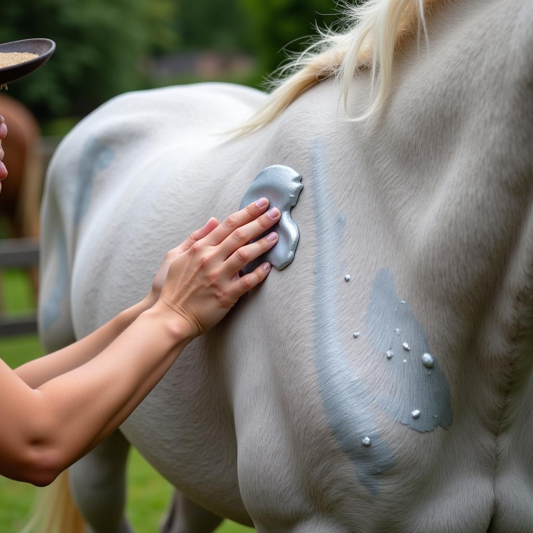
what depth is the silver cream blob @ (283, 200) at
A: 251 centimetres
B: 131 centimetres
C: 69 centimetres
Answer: B
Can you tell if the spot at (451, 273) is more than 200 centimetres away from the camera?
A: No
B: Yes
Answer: A
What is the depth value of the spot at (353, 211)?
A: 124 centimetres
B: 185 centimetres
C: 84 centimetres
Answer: A
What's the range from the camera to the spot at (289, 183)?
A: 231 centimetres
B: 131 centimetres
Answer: B
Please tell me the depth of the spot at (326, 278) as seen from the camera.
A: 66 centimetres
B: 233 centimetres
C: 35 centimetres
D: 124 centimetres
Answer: D
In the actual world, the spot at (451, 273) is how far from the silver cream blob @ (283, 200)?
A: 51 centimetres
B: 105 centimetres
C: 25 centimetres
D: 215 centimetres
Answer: C
